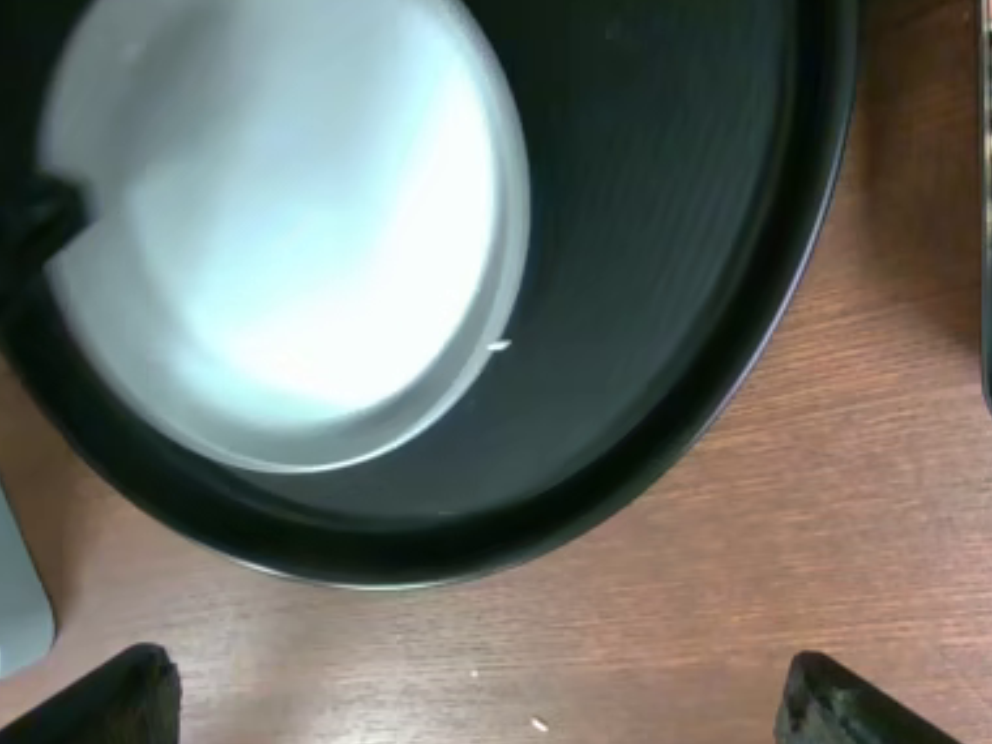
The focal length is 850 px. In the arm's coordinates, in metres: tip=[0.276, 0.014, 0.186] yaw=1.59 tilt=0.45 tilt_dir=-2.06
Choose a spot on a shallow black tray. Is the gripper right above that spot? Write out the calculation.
Shallow black tray: pixel (669, 27)
Spot straight below the gripper: (708, 377)
Error right in the image ~ -0.017 m
Error up in the image ~ 0.103 m
Image right, in the arm's axes = (cos(yaw), sin(yaw)) = (cos(1.59), sin(1.59)) = (-0.019, 1.000)
Image up, in the arm's axes = (-sin(yaw), cos(yaw)) = (-1.000, -0.019)
Move = error right * image right + error up * image up = -0.017 * (-0.019, 1.000) + 0.103 * (-1.000, -0.019) = (-0.103, -0.019) m
New position = tip + move = (0.276, 0.014) + (-0.103, -0.019) = (0.173, -0.005) m
Distance to move = sqrt((-0.103)**2 + (-0.019)**2) = 0.105 m
Lined up (within 0.02 m)? 0.105 >= 0.02, so no
